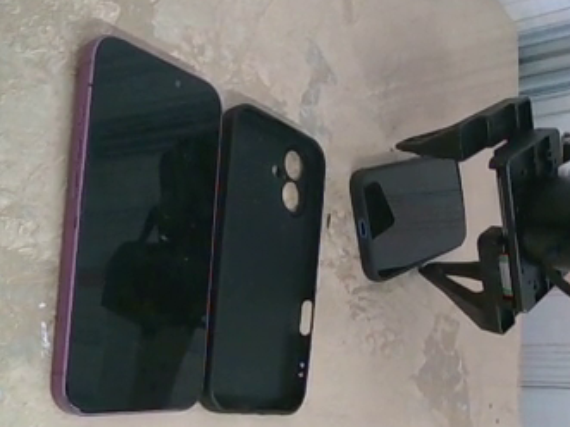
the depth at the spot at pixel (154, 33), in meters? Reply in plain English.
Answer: In this image, the depth of the spot at pixel (154, 33) is roughly 0.308 meters.
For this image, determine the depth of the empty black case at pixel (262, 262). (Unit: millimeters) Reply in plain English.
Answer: The empty black case at pixel (262, 262) sits 343 millimeters from the camera.
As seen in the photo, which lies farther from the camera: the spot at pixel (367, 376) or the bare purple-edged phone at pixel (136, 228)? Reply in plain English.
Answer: From the camera's viewpoint, the farther of the spot at pixel (367, 376) and the bare purple-edged phone at pixel (136, 228) is the spot at pixel (367, 376).
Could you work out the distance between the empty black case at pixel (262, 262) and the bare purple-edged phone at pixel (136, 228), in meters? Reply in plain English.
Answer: The segment joining the empty black case at pixel (262, 262) and the bare purple-edged phone at pixel (136, 228) has a length of 0.083 meters.
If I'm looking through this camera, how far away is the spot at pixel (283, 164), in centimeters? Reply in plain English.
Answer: The depth of the spot at pixel (283, 164) is 36.7 centimeters.
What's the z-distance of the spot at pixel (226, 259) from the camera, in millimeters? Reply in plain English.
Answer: Seen from the camera, the spot at pixel (226, 259) lies at a depth of 322 millimeters.
